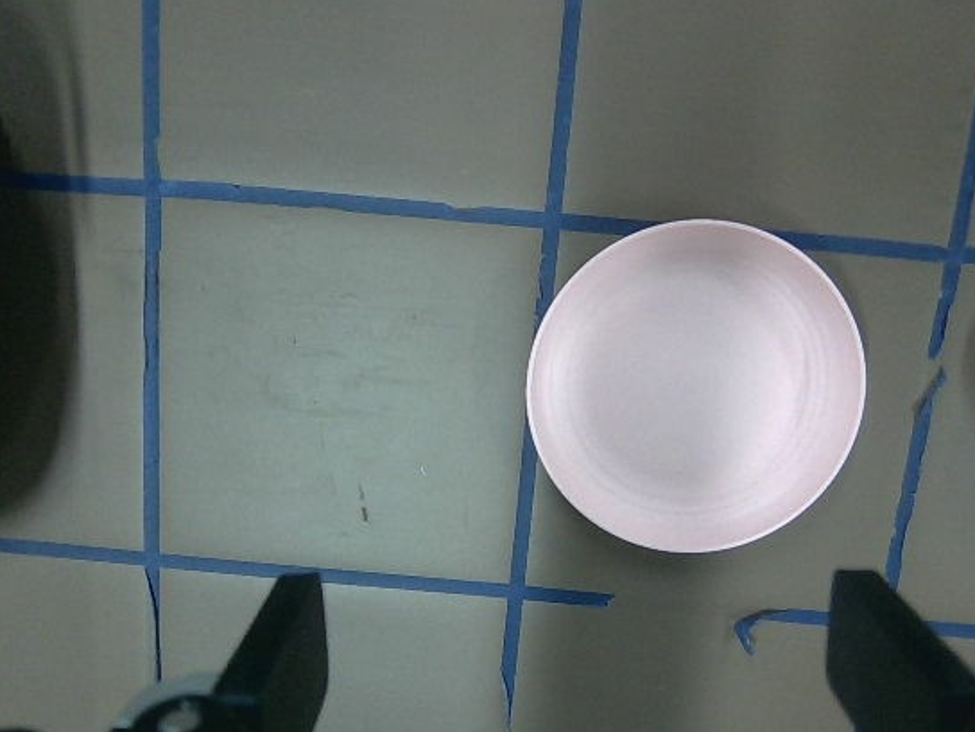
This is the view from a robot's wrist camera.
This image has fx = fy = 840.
[INFO] remaining stroke from the gripper tips to the plate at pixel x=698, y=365 (meters): 0.35
[INFO] the plate sideways correction (meters; count left as positive): -0.09
